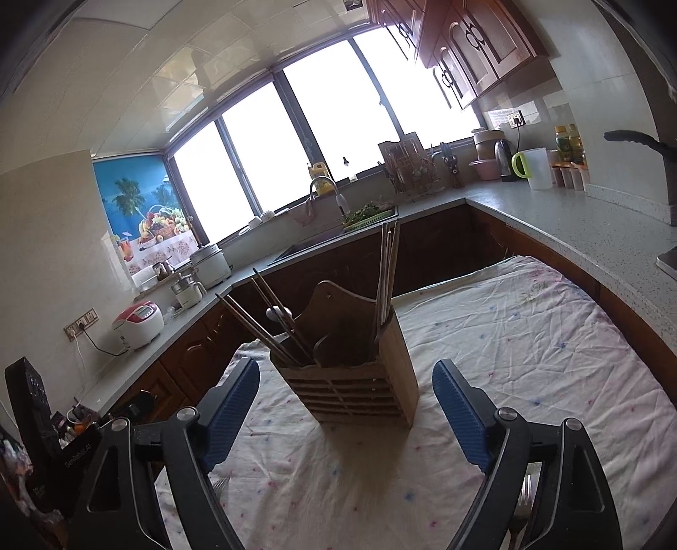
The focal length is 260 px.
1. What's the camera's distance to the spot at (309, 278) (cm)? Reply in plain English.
The camera is 141.7 centimeters from the spot at (309, 278).
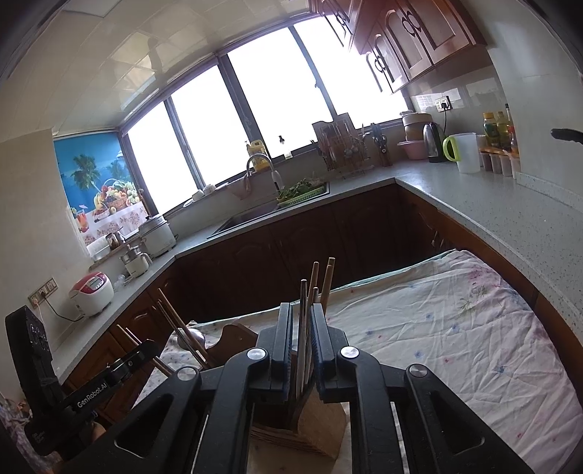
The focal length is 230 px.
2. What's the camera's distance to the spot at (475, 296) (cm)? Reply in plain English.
The camera is 28.0 centimeters from the spot at (475, 296).
